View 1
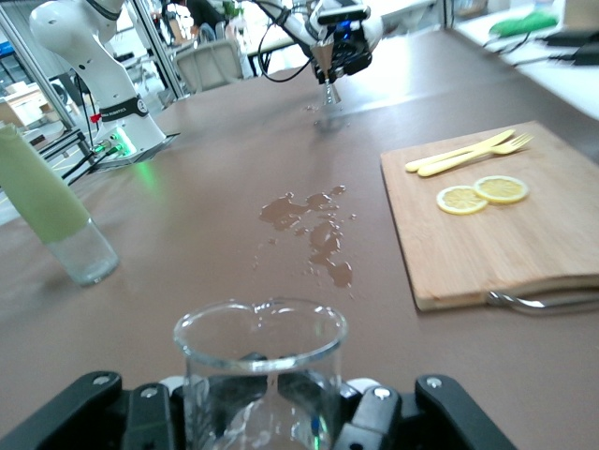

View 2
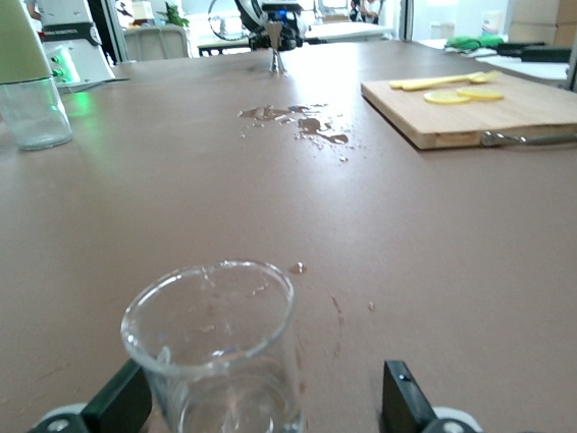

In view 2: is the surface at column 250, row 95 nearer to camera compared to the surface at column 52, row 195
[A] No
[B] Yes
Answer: A
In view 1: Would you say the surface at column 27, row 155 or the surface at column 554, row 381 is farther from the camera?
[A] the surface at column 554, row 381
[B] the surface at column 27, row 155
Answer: B
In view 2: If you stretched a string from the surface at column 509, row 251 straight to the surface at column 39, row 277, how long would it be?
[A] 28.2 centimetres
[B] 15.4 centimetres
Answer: A
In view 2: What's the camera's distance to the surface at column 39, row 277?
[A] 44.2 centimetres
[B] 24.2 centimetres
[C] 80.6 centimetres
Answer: B
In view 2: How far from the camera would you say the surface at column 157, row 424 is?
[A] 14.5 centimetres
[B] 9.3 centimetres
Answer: A
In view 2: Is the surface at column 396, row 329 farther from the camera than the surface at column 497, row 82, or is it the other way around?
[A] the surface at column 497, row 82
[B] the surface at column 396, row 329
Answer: A
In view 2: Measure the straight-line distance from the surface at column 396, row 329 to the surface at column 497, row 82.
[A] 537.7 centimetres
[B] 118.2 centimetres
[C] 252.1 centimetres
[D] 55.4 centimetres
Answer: D
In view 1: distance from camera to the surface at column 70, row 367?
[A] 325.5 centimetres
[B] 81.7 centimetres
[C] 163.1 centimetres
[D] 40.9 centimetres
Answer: D
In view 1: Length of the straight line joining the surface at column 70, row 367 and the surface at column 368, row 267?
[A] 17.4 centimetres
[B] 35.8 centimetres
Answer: B
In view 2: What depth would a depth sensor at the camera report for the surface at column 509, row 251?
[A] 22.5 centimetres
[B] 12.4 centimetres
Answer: A
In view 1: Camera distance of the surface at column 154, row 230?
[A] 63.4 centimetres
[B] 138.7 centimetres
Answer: A
